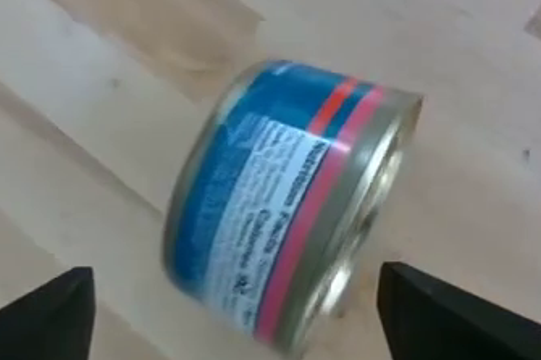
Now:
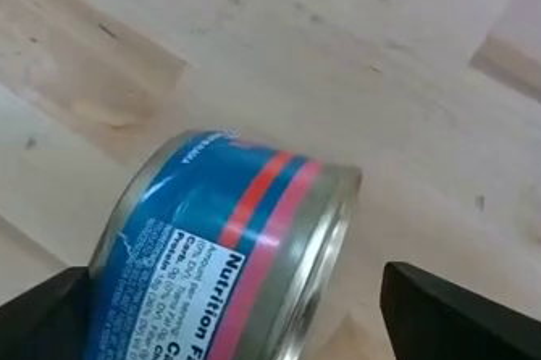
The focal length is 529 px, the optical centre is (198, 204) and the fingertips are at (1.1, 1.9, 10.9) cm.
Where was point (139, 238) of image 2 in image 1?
[239, 126]
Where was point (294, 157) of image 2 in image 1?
[362, 83]
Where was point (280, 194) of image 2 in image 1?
[351, 108]
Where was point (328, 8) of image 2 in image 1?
out of view
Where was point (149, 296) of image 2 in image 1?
[246, 171]
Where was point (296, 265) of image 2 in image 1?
[362, 170]
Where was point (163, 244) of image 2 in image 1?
[260, 131]
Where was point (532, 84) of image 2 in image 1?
out of view
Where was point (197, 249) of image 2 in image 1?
[289, 135]
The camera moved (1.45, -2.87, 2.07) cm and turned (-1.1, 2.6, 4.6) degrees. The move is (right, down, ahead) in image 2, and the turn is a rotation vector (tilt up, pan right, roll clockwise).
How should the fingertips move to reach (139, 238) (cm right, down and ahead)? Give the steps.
Match in image 1: (239, 126)
Lens distortion: small
Corrected for the turn = (239, 126) rotated by (1.1, -2.6, -4.6) degrees = (208, 114)
Shift in y = 114 - 238 = -124 px
Pixels from centre = 114 - 204 = -90 px
Depth = (focal length * move down - pixels from centre * move ahead) / shift = (529 * (-2.87) - (-90) * 2.07) / (-124) = (-1518.23 - (-186.3)) / (-124) = -1331.93 / (-124) = 10.7 cm
Right of the camera = (x - centre x) * depth / focal length = (139 - 198) * 10.7 / 529 = -1.2 cm
Down from the camera = (y - centre y) * depth / focal length = (238 - 204) * 10.7 / 529 = 0.7 cm
From the fingertips = (right, down, depth) - fingertips = (-1.2, 0.7, 10.7) - (1.1, 1.9, 10.9) = (-2.3, -1.2, -0.2) cm
Between the fingers? maybe
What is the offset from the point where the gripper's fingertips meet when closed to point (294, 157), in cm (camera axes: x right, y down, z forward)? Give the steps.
Match in image 1: (362, 83)
Lens distortion: small
Corrected for the turn = (362, 83) rotated by (1.1, -2.6, -4.6) degrees = (326, 62)
Shift in y = 62 - 157 = -95 px
Pixels from centre = 62 - 204 = -142 px
Depth = (focal length * move down - pixels from centre * move ahead) / shift = (529 * (-2.87) - (-142) * 2.07) / (-95) = (-1518.23 - (-293.94)) / (-95) = -1224.29 / (-95) = 12.9 cm
Right of the camera = (x - centre x) * depth / focal length = (294 - 198) * 12.9 / 529 = 2.3 cm
Down from the camera = (y - centre y) * depth / focal length = (157 - 204) * 12.9 / 529 = -1.1 cm
From the fingertips = (right, down, depth) - fingertips = (2.3, -1.1, 12.9) - (1.1, 1.9, 10.9) = (1.2, -3.0, 2.0) cm
Between the fingers? no
